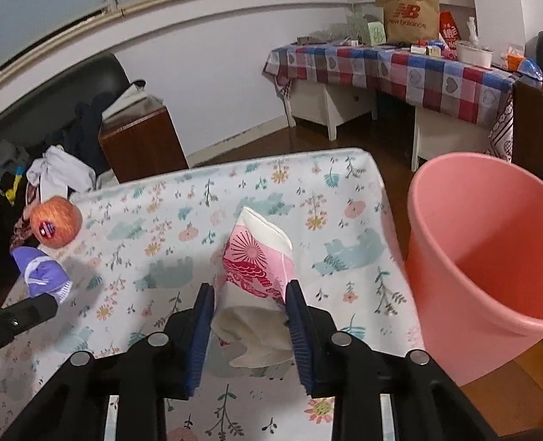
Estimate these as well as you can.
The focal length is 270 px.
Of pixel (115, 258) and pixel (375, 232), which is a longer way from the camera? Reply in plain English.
Depth comparison of pixel (115, 258) and pixel (375, 232): the farther is pixel (115, 258).
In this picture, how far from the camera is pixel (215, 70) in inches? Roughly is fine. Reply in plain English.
The distance between the lens and pixel (215, 70) is 49in.
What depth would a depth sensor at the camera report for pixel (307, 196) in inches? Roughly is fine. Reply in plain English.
The camera is separated from pixel (307, 196) by 12in.
